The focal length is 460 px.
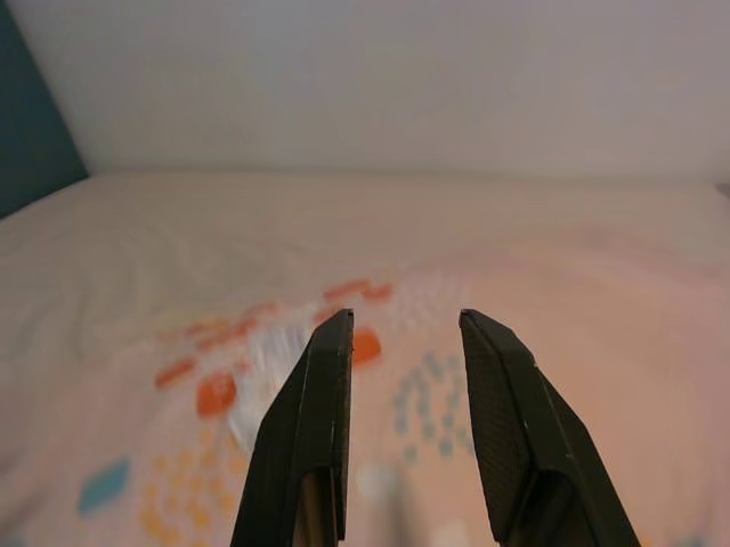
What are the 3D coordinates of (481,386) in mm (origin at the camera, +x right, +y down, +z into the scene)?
(24, 24, 93)

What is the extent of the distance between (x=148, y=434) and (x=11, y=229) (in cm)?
76.2

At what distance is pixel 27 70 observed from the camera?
849mm

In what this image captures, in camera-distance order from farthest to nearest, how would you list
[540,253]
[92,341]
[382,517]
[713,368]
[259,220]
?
[259,220] > [92,341] > [540,253] > [713,368] > [382,517]

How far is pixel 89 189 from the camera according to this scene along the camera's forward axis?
89.1 cm

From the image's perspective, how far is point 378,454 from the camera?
21.7 centimetres

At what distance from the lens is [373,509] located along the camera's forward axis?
19.9 centimetres

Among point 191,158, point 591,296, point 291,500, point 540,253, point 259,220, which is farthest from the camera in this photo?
point 191,158

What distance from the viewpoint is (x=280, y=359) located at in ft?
0.851

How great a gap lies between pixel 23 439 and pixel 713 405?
382 millimetres

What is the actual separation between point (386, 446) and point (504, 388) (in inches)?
6.05

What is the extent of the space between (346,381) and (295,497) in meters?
0.023

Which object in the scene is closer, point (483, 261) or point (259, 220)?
point (483, 261)

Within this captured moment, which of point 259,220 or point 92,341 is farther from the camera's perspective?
point 259,220

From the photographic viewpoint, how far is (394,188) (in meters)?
0.820

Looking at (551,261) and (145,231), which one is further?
(145,231)

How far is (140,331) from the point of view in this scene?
54.0cm

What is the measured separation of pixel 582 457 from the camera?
0.224 ft

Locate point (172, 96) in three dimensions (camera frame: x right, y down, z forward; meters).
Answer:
(-0.357, -0.320, 0.855)

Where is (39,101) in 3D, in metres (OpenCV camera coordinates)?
(-0.611, -0.313, 0.864)

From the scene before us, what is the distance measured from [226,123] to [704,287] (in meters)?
0.793

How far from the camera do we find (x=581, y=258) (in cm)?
32.0

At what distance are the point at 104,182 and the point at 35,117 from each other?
0.520 feet
